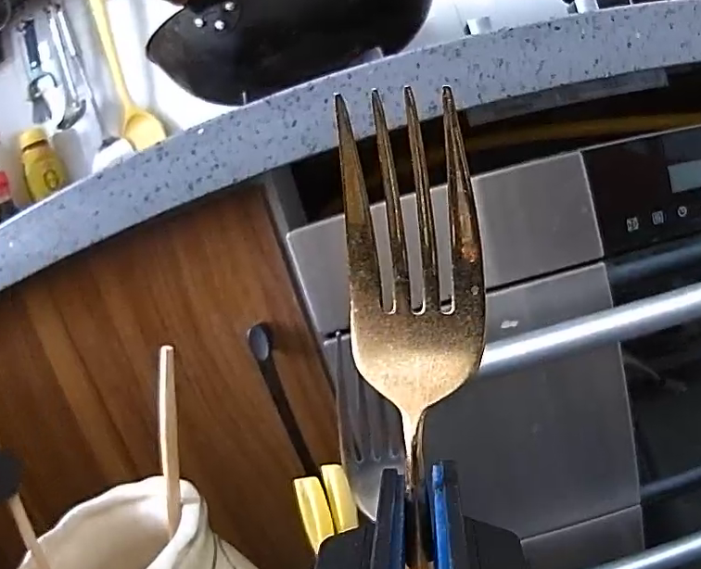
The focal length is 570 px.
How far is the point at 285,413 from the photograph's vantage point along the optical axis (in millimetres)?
380

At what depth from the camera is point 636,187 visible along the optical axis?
1.125 ft

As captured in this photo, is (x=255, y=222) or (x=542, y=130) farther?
(x=542, y=130)

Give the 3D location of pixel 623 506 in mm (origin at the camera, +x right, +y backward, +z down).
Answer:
(219, -399, 178)

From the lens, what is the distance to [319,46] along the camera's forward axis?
1.836 ft

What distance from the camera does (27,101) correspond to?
0.907 metres

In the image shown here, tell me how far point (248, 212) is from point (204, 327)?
86 millimetres

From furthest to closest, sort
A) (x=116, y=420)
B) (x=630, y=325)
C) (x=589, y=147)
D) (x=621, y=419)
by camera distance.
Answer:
(x=116, y=420), (x=621, y=419), (x=589, y=147), (x=630, y=325)

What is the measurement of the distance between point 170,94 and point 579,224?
2.551 ft

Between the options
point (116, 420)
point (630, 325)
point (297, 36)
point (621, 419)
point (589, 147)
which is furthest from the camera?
point (297, 36)

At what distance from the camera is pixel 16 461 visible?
0.167 m

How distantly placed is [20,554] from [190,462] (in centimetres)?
26.4

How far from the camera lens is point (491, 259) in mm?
363

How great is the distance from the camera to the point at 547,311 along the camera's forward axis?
0.367 meters

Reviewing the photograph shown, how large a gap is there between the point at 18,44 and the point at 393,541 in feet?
3.762

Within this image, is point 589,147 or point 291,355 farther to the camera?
point 291,355

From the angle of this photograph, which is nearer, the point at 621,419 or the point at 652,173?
the point at 652,173

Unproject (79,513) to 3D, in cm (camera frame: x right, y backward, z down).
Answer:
(-10.7, -19.0, 8.4)

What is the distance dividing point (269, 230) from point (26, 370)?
0.797 ft

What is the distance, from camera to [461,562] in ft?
0.274

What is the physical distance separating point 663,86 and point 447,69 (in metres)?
0.244

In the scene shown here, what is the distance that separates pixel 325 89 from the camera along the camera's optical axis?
321mm

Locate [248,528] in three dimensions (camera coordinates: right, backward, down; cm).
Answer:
(-8.8, -43.1, 19.6)
